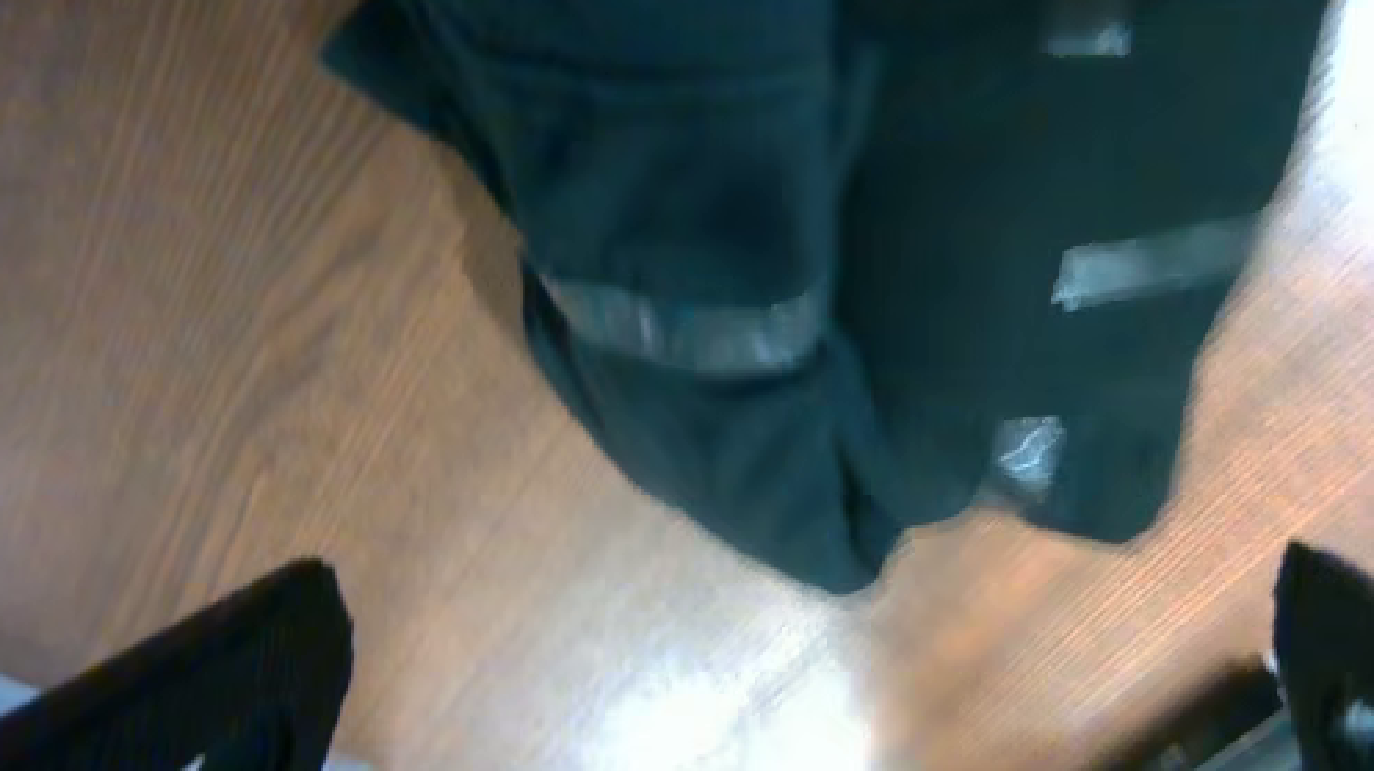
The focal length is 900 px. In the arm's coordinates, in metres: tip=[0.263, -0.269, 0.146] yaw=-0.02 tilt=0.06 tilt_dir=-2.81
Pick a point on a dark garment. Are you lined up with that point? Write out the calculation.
Dark garment: at (612, 34)
Spot straight below the gripper: (799, 286)
Offset right in the image ~ -0.032 m
Offset up in the image ~ 0.044 m
Image right, in the arm's axes = (cos(yaw), sin(yaw)) = (cos(-0.02), sin(-0.02)) = (1.000, -0.020)
Image up, in the arm's axes = (-sin(yaw), cos(yaw)) = (0.020, 1.000)
Move = offset right * image right + offset up * image up = -0.032 * (1.000, -0.020) + 0.044 * (0.020, 1.000) = (-0.031, 0.045) m
New position = tip + move = (0.263, -0.269) + (-0.031, 0.045) = (0.232, -0.224) m
Length of the move = sqrt((-0.031)**2 + 0.045**2) = 0.055 m
Lined up (within 0.02 m)? 0.055 >= 0.02, so no
